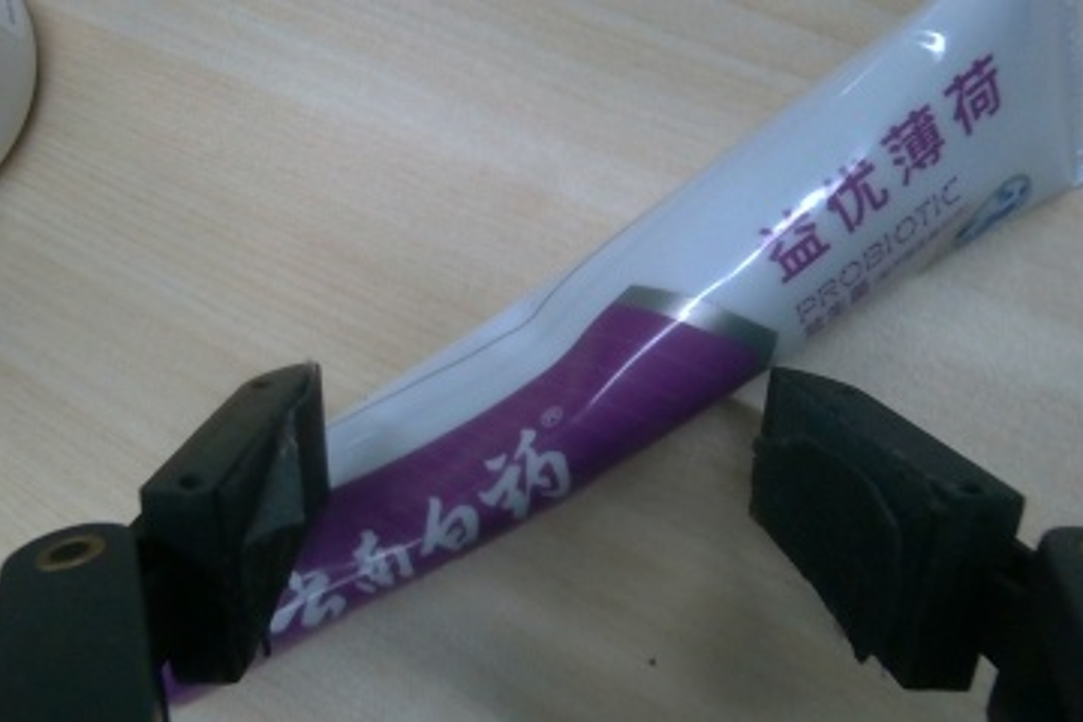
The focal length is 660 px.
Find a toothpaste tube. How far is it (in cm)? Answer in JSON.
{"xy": [931, 142], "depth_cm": 8.8}
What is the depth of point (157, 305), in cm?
14.8
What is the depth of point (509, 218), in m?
0.13
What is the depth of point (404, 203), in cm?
13.5
